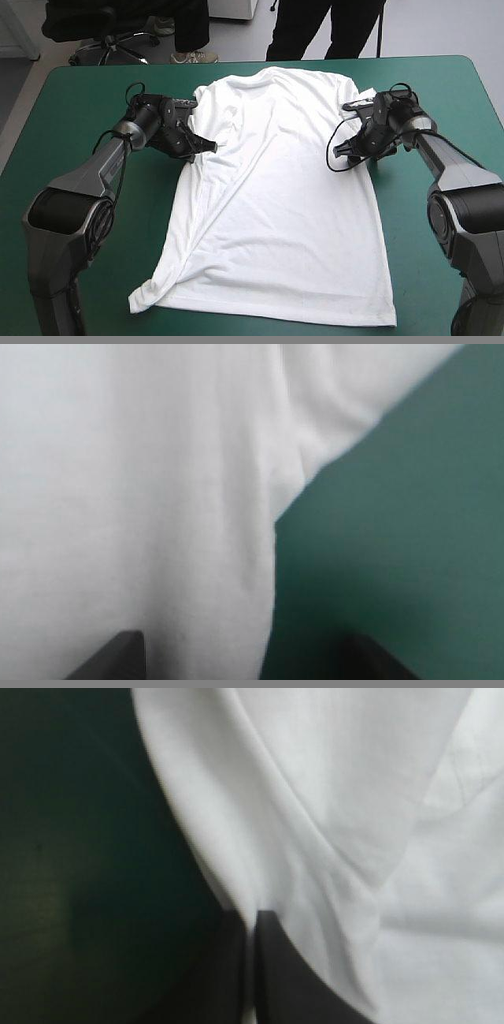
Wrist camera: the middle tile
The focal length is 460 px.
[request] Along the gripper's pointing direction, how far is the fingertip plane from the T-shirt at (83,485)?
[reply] 1.1 cm.
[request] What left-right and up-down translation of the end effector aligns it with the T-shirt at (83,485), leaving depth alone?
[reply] Left 4.1 cm and up 4.7 cm.
